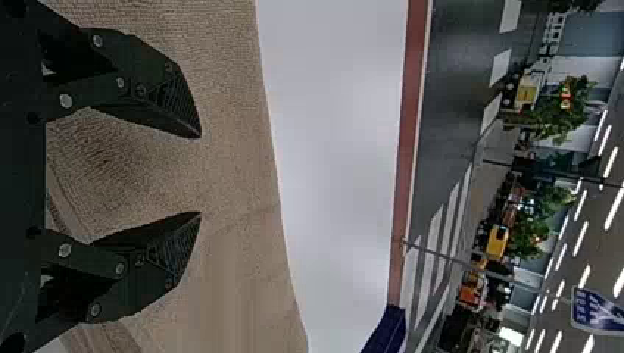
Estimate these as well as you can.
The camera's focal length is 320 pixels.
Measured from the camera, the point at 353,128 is 43.8 cm away.
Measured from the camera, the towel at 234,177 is 26.1 cm away.
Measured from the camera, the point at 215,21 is 22.0 cm away.
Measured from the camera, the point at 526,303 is 831.0 cm away.
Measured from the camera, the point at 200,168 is 23.8 cm away.
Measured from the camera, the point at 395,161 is 58.9 cm away.
